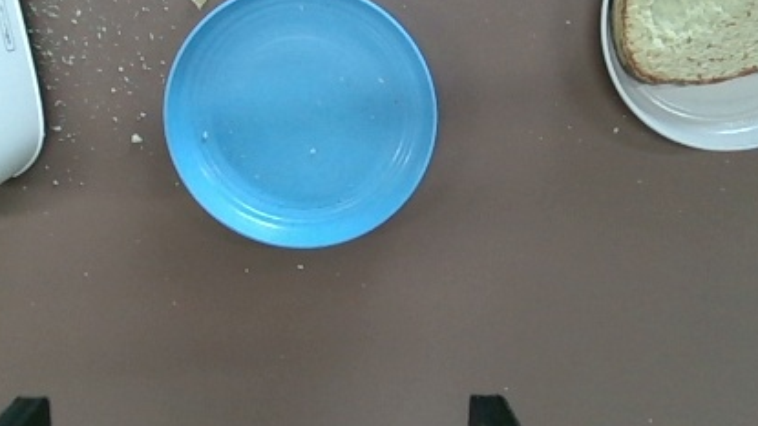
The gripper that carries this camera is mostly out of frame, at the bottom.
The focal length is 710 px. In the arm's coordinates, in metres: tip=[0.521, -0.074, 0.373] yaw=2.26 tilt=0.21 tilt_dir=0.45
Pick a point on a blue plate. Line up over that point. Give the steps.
Blue plate: at (298, 99)
Going straight down, the gripper lands at: (318, 80)
Offset right in the image ≈ -0.015 m
Offset up in the image ≈ -0.015 m
Image right, in the arm's axes = (cos(yaw), sin(yaw)) = (cos(2.26), sin(2.26)) = (-0.636, 0.772)
Image up, in the arm's axes = (-sin(yaw), cos(yaw)) = (-0.772, -0.636)
Move = offset right × image right + offset up × image up = -0.015 × (-0.636, 0.772) + (-0.015) × (-0.772, -0.636) = (0.021, -0.002) m
Goal = tip + move = (0.521, -0.074) + (0.021, -0.002) = (0.542, -0.076) m
Length of the move = √(0.021² + (-0.002)²) = 0.021 m
Lined up already (within 0.02 m)? 0.021 ≥ 0.02, so no
